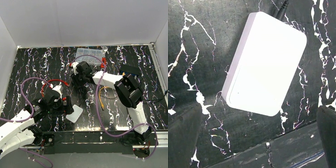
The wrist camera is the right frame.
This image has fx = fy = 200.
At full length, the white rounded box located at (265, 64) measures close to 103 millimeters.
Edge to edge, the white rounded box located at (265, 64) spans 71 millimeters.
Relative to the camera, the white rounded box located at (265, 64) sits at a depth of 210 millimeters.
